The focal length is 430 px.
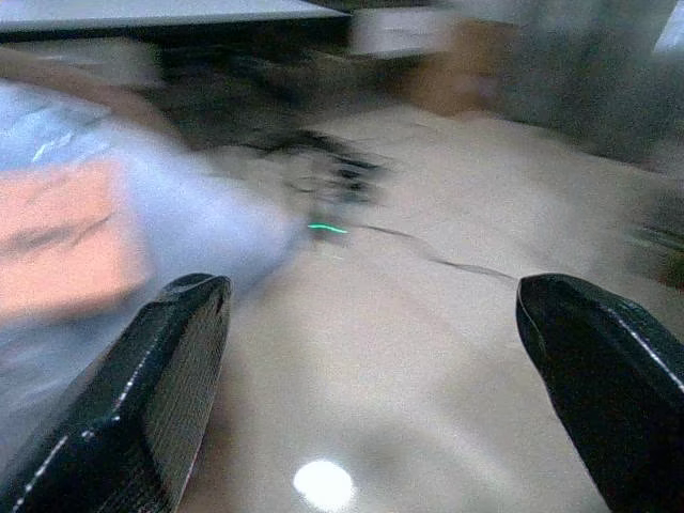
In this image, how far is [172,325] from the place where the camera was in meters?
0.073

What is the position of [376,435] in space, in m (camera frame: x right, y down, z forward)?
(0.069, 0.361, 0.862)

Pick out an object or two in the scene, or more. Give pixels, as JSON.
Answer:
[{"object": "pillow", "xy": [139, 235]}]

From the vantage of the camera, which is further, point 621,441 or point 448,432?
point 448,432

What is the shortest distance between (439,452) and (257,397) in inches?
15.09

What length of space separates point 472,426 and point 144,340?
924mm

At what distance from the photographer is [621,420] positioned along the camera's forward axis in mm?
69

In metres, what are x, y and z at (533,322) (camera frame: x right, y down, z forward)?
(0.042, 0.015, 0.094)

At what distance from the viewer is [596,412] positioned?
0.075 metres

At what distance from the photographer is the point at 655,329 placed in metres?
0.070

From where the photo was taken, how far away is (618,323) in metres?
0.072

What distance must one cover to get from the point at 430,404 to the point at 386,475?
172 mm

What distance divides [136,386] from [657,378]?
74mm

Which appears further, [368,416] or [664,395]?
[368,416]

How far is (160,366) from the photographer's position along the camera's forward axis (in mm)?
65

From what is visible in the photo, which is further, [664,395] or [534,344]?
[534,344]

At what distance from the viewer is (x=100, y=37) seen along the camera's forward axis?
821 mm

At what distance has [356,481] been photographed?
80.5 centimetres
